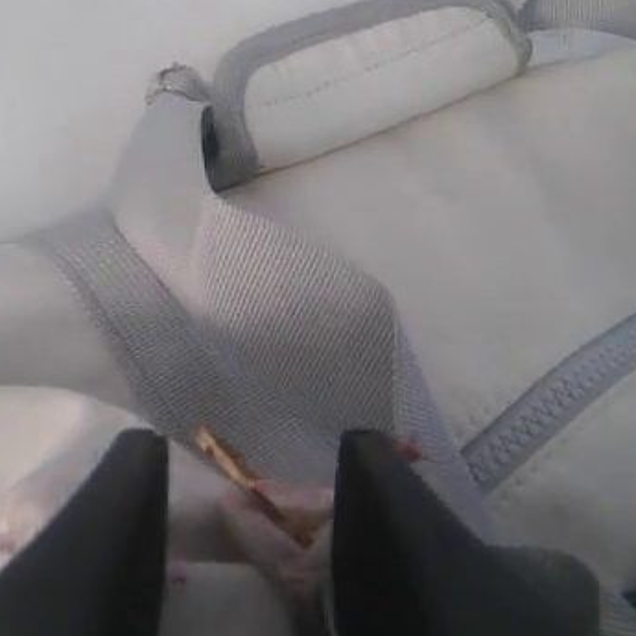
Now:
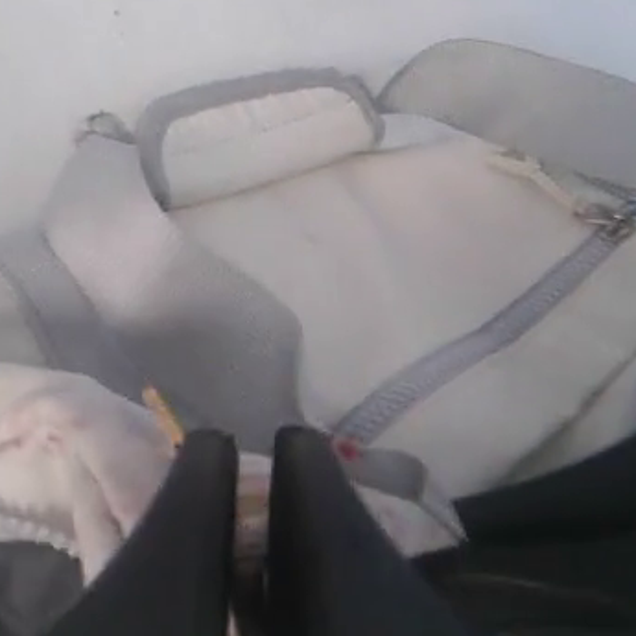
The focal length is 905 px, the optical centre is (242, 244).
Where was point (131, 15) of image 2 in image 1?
out of view
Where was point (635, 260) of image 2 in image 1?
out of view
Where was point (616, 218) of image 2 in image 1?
out of view
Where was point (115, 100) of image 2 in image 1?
[194, 51]
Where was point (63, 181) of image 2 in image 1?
[125, 155]
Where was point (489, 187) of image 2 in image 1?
out of view
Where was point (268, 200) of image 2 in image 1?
[386, 151]
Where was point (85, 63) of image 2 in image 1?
[157, 12]
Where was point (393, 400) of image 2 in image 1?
[561, 397]
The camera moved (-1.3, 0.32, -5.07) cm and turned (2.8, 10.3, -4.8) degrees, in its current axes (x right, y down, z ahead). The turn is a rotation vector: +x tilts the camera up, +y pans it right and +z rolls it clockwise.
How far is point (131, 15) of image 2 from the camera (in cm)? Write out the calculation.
Same point in image 1: out of view, so can't triangulate
Estimated depth ≈ 32.5 cm
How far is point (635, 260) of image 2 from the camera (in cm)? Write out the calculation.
Same point in image 1: out of view, so can't triangulate
Estimated depth ≈ 30.6 cm
